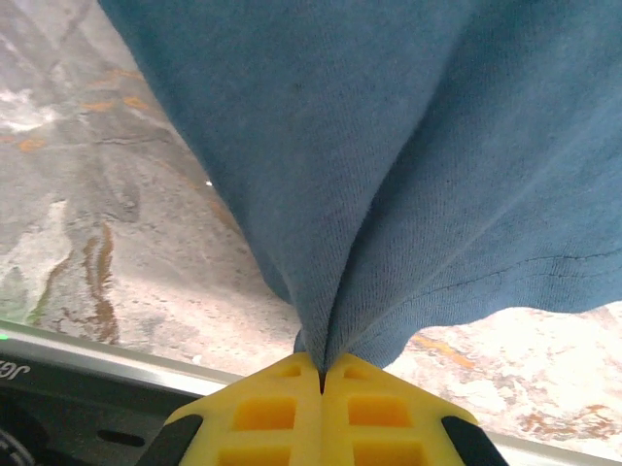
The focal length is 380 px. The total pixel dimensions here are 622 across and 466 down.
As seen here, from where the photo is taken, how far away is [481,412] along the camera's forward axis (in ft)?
0.447

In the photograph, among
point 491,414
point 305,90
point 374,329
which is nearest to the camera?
point 305,90

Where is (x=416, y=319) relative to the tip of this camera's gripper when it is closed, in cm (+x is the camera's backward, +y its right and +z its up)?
(-1.9, 2.8, 1.0)

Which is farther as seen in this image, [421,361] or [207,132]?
[421,361]

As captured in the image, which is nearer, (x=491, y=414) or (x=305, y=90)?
(x=305, y=90)

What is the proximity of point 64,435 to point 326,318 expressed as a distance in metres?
0.112

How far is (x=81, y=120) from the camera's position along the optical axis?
8.8cm

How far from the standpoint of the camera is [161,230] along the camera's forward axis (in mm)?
101

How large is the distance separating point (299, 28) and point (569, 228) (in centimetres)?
8.5

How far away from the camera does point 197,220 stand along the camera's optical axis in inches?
3.95

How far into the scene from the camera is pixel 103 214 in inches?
3.90

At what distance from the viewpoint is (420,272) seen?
0.095 metres

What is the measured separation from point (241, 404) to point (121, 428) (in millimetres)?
91

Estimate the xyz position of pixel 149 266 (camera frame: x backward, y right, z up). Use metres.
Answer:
(-0.106, -0.047, -0.009)

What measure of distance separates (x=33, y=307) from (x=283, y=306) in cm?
7.5

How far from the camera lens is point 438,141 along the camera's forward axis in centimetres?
8.8

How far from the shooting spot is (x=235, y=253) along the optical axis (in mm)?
105

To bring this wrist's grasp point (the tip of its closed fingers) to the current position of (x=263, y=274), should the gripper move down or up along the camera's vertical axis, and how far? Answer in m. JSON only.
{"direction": "up", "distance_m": 0.024}

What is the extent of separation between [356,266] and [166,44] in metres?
0.065

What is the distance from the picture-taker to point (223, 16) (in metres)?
0.080

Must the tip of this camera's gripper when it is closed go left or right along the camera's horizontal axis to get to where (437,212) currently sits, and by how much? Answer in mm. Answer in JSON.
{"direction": "right", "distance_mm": 28}

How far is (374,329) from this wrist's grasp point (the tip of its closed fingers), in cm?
2.4

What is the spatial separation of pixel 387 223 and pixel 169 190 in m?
0.055

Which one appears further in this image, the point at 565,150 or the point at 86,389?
the point at 86,389

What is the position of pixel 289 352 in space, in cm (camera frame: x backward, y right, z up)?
(-12.2, -0.9, -3.8)

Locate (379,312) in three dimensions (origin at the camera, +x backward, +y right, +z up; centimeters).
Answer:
(-9.4, 1.6, -1.9)

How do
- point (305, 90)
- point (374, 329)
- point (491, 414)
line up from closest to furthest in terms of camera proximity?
point (305, 90)
point (374, 329)
point (491, 414)
